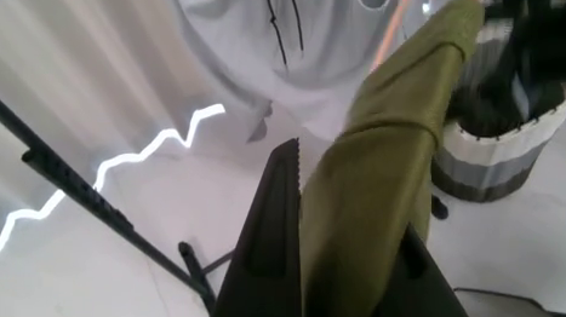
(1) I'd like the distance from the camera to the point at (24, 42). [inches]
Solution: Somewhere near 44.2 in.
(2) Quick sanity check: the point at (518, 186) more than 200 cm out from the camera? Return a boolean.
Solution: false
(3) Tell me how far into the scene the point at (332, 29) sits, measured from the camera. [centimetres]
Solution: About 62.9 cm from the camera.
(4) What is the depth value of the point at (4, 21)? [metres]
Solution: Somewhere near 1.060 m.
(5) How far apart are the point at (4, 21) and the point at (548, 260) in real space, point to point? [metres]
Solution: It comes to 1.616 m.
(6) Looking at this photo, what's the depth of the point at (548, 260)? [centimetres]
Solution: It's roughly 106.7 cm from the lens.
